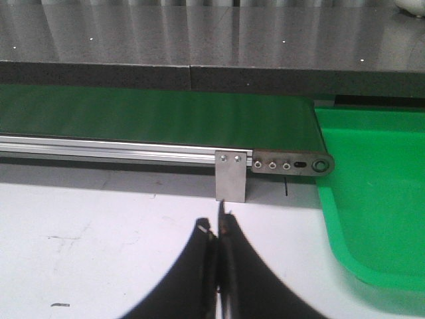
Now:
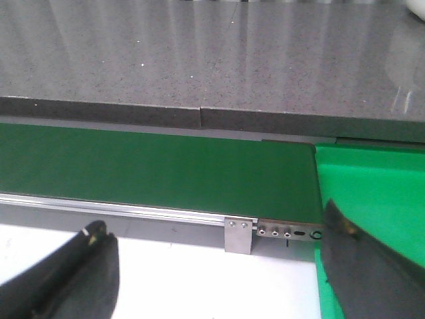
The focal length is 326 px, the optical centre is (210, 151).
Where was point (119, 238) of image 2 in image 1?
[95, 190]
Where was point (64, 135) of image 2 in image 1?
[41, 91]
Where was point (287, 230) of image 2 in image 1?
[286, 160]
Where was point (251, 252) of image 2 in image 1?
[246, 200]
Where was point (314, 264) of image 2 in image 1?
[319, 209]
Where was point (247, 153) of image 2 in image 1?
[240, 102]
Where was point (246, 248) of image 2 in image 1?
[239, 194]
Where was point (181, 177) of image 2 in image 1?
[168, 120]
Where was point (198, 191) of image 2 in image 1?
[186, 130]
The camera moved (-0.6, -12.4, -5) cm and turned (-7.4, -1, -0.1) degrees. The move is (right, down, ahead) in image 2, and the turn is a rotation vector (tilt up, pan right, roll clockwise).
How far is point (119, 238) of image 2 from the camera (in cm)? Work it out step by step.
In image 1: (95, 190)
Lens distortion: small
Corrected for the turn = (95, 190) rotated by (7.4, 1, 0.1) degrees = (102, 147)
Shift in y = 147 - 238 = -91 px
Pixels from centre = 147 - 151 = -4 px
Depth = (focal length * move down - pixels from centre * move ahead) / shift = (326 * (-12.4) - (-4) * (-5)) / (-91) = (-4042.4 - 20) / (-91) = -4062.4 / (-91) = 44.6 cm
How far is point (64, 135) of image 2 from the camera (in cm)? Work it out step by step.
In image 1: (41, 91)
Lens distortion: small
Corrected for the turn = (41, 91) rotated by (7.4, 1, 0.1) degrees = (43, 47)
Shift in y = 47 - 135 = -88 px
Pixels from centre = 47 - 151 = -104 px
Depth = (focal length * move down - pixels from centre * move ahead) / shift = (326 * (-12.4) - (-104) * (-5)) / (-88) = (-4042.4 - 520) / (-88) = -4562.4 / (-88) = 51.8 cm
